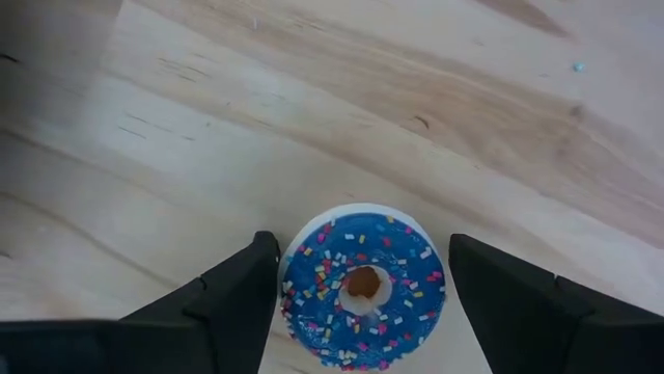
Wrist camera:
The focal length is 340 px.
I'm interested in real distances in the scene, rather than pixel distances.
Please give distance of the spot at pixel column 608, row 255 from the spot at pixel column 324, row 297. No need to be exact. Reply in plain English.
It comes to 94 mm.
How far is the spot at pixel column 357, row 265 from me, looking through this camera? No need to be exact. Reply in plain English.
I'd say 86 mm.
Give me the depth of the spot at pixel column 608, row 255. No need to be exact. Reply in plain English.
The camera is 108 mm from the spot at pixel column 608, row 255.
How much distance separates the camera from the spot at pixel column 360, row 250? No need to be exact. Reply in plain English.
Depth: 85 mm.
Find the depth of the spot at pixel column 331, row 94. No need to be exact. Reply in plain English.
About 98 mm.
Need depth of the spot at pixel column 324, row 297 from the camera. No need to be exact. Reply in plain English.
Depth: 86 mm.
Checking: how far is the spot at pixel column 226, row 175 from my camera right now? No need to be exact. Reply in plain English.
Looks like 99 mm.
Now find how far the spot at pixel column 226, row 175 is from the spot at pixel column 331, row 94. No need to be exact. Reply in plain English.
Best guess: 39 mm.
